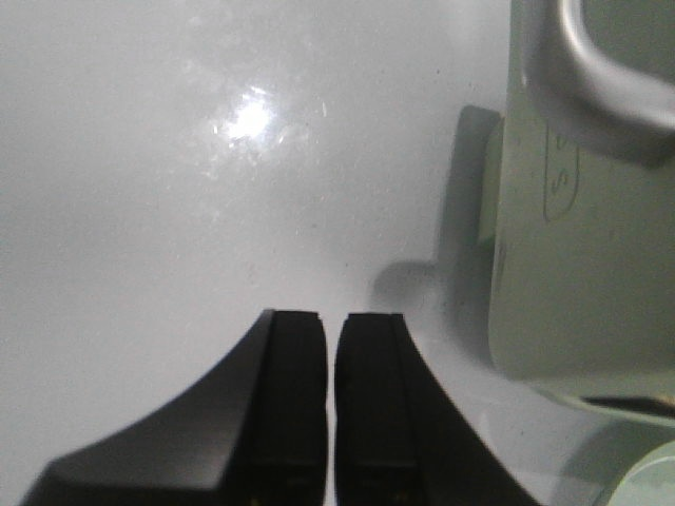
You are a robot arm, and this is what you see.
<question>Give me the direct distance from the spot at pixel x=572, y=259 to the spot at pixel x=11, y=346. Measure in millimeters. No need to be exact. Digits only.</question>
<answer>284</answer>
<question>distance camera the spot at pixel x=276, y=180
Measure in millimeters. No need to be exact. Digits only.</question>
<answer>346</answer>
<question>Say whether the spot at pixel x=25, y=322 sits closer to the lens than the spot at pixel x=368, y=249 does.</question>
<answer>yes</answer>
